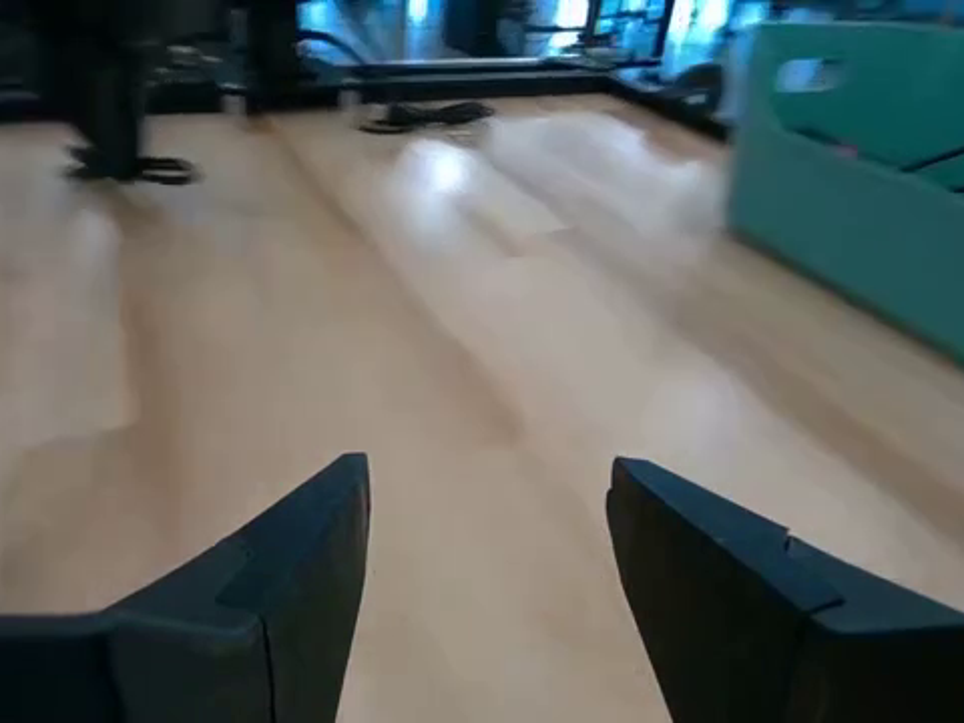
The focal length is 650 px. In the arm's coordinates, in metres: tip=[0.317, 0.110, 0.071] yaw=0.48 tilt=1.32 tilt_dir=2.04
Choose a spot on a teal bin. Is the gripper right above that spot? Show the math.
Teal bin: at (942, 258)
Where the gripper would land: below the image
Error right in the image ~ 0.235 m
Error up in the image ~ 0.205 m
Image right, in the arm's axes = (cos(yaw), sin(yaw)) = (cos(0.48), sin(0.48)) = (0.887, 0.462)
Image up, in the arm's axes = (-sin(yaw), cos(yaw)) = (-0.462, 0.887)
Move = error right * image right + error up * image up = 0.235 * (0.887, 0.462) + 0.205 * (-0.462, 0.887) = (0.114, 0.290) m
Target = tip + move = (0.317, 0.110) + (0.114, 0.290) = (0.431, 0.400) m
Length of the move = sqrt(0.114**2 + 0.290**2) = 0.312 m
Lined up (within 0.02 m)? 0.312 >= 0.02, so no
